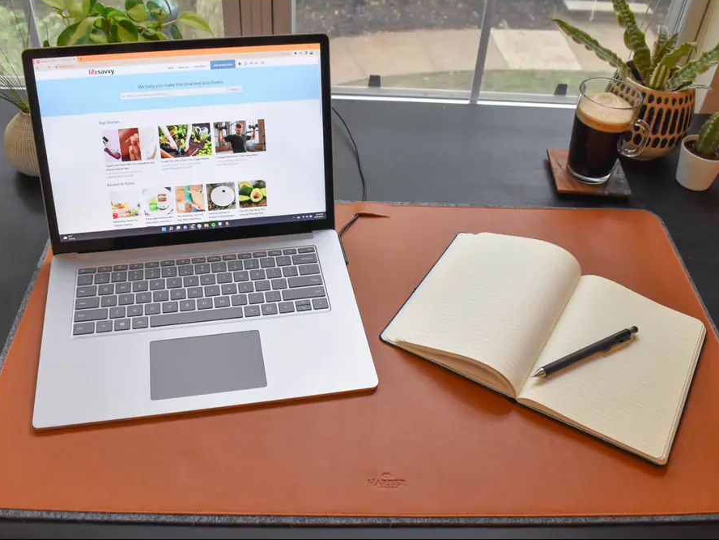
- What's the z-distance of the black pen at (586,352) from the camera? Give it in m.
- Approximately 0.928 metres.
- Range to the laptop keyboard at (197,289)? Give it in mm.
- Approximately 975 millimetres.
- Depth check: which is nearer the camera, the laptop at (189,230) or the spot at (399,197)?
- The laptop at (189,230).
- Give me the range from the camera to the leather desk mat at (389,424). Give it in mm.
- Approximately 887 millimetres.
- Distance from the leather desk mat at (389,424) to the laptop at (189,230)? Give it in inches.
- Approximately 12.2 inches.
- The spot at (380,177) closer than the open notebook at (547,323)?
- No.
